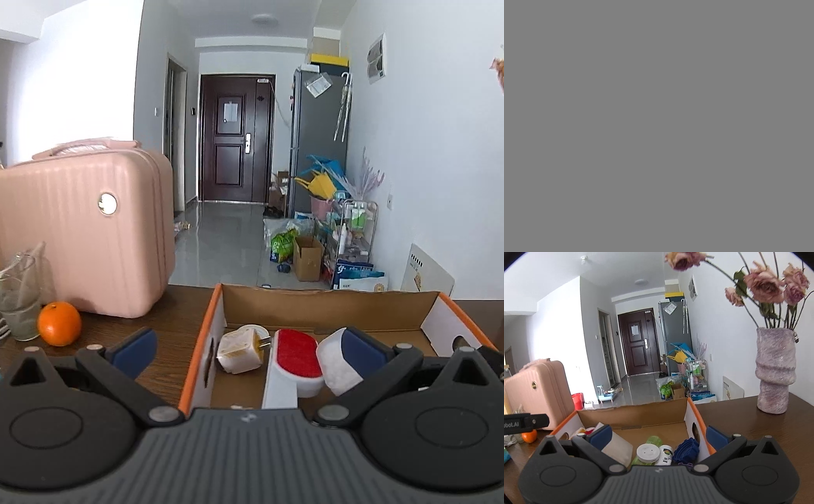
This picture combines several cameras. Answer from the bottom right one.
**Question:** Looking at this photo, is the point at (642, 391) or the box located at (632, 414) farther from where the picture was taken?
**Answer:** the point at (642, 391)

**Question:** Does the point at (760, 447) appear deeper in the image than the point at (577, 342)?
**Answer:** no

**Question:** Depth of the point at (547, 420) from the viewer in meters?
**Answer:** 0.15 meters

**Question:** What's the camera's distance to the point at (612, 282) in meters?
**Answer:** 2.58 meters

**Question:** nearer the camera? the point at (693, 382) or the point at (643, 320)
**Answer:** the point at (693, 382)

